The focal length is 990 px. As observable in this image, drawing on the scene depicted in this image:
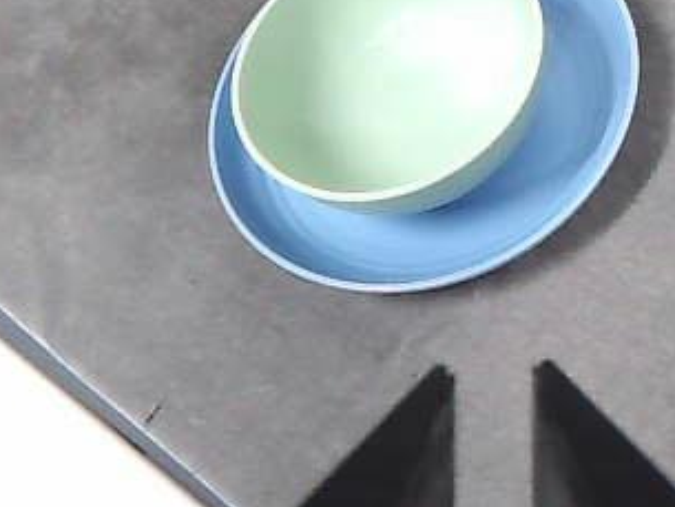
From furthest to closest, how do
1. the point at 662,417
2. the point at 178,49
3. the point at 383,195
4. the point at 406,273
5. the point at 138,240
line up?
1. the point at 178,49
2. the point at 138,240
3. the point at 406,273
4. the point at 383,195
5. the point at 662,417

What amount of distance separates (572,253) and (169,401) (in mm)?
182

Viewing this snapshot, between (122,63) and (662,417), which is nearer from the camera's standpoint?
(662,417)

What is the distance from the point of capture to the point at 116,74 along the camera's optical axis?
0.54 meters

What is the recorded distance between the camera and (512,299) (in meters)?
0.41

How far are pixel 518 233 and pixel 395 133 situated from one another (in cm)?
8.0

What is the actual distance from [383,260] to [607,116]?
0.11 meters

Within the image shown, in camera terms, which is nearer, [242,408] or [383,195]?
[383,195]

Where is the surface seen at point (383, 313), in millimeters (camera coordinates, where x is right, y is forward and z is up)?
(20, 427, -25)

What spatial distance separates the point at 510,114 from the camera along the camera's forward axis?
383 millimetres

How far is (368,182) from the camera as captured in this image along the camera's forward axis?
1.446ft

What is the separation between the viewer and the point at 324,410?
0.42 m

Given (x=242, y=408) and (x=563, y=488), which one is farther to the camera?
(x=242, y=408)

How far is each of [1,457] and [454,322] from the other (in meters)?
0.20

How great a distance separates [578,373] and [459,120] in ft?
0.41

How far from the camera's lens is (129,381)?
1.507ft

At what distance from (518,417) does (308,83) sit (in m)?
0.18

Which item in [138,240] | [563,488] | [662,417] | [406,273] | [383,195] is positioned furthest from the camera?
[138,240]

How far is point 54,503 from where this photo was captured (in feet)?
1.47

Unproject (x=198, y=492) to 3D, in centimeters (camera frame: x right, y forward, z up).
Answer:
(-5.5, 43.4, -9.7)

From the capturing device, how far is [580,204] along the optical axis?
0.40 metres

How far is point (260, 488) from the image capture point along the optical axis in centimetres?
41.7

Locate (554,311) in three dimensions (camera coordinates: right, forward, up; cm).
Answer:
(8.7, 39.8, -2.4)
